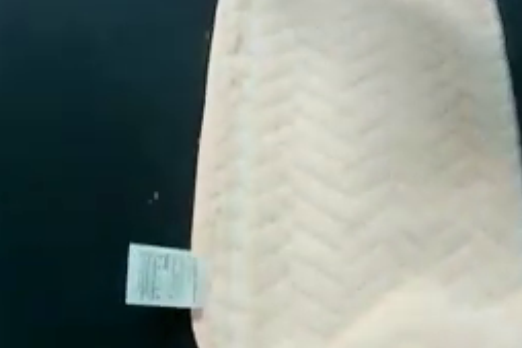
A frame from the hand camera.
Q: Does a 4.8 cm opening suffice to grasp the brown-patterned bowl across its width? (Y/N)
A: I'd need a view that shows the brown-patterned bowl, and this one doesn't.
Q: Point to the label.
A: [159, 279]
Q: How far from the camera would you say the towel near [362, 151] is? Report lengths in cm. Roughly is fine. Reply in plain English.
A: Looking through the camera, the towel near [362, 151] is about 24 cm away.
